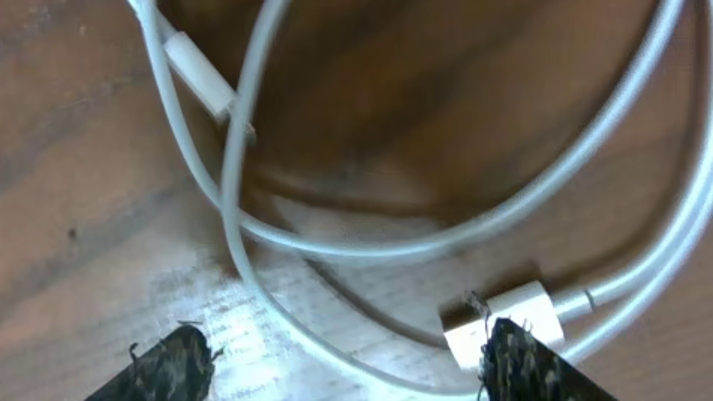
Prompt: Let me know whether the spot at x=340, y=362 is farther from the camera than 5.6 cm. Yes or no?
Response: yes

